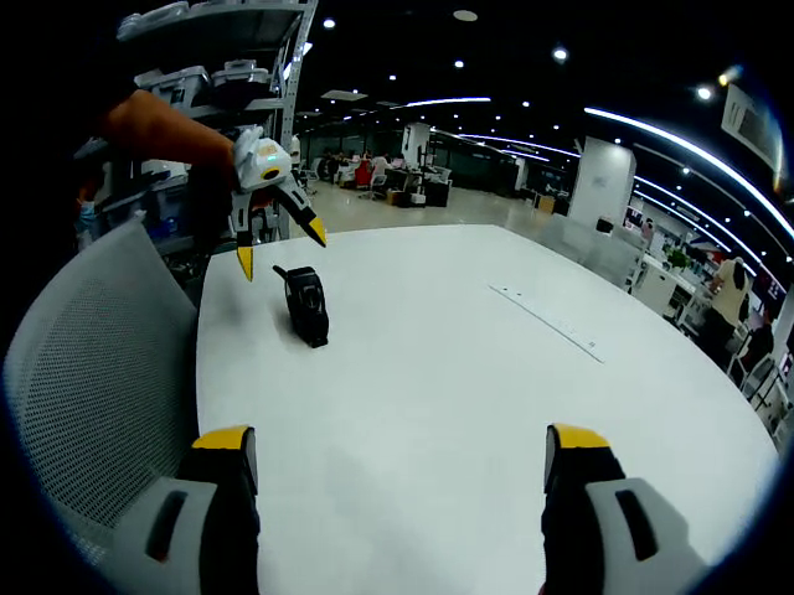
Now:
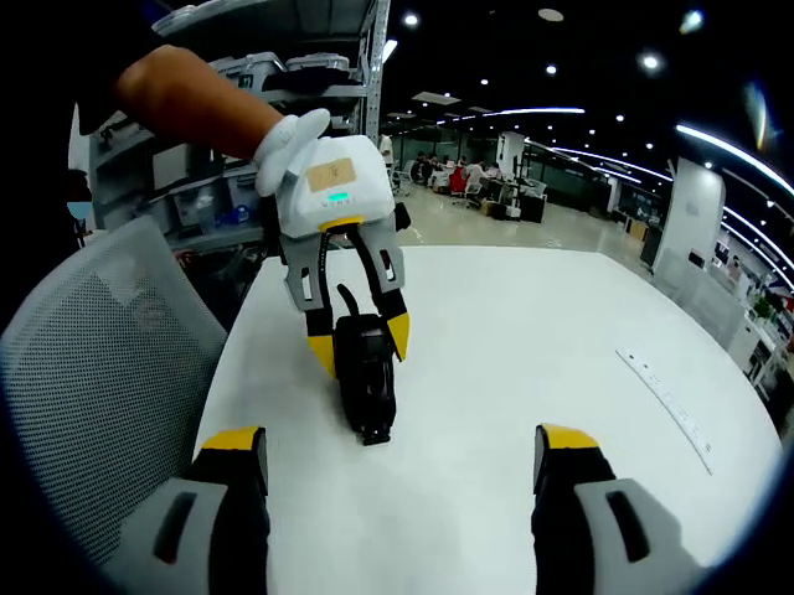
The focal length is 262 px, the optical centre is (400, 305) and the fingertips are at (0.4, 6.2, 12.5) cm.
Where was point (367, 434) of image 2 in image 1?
[312, 344]
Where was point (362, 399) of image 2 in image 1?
[307, 313]
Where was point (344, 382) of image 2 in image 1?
[293, 310]
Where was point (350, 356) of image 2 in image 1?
[296, 291]
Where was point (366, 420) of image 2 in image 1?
[311, 334]
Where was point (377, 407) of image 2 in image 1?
[317, 319]
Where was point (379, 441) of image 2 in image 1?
[320, 344]
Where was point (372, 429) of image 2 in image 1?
[315, 338]
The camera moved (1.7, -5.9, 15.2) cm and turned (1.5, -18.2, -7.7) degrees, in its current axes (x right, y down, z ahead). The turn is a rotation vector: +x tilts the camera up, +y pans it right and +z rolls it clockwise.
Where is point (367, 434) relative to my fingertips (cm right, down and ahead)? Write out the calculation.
In image 1: (312, 344)
Lens distortion: too large to triangulate
Depth by eye ≈ 20.2 cm
Right of the camera ≈ -2.8 cm
Down from the camera ≈ 10.9 cm
Offset = (right, down, depth) - fingertips = (-2.8, 10.9, 20.2) - (0.4, 6.2, 12.5) = (-3.2, 4.7, 7.7) cm
Between the fingers? no
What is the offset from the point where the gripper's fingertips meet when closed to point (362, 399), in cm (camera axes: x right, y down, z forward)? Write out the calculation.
In image 1: (307, 313)
Lens distortion: small
With the camera's turn undone = (307, 313) rotated by (-1.5, 18.2, 7.7) degrees = (393, 313)
Disparity in y = 313 - 399 = -86 px
Pixels from centre = 313 - 305 = 8 px
Depth = (focal length · move down - pixels from centre · move ahead) / disparity = (262 · (-5.9) - 8 · 15.2) / (-86) = (-1545.8 - 121.6) / (-86) = -1667.4 / (-86) = 19.4 cm
Right of the camera ≈ -2.9 cm
Down from the camera ≈ 7.3 cm
Offset = (right, down, depth) - fingertips = (-2.9, 7.3, 19.4) - (0.4, 6.2, 12.5) = (-3.3, 1.1, 6.9) cm
Between the fingers? no
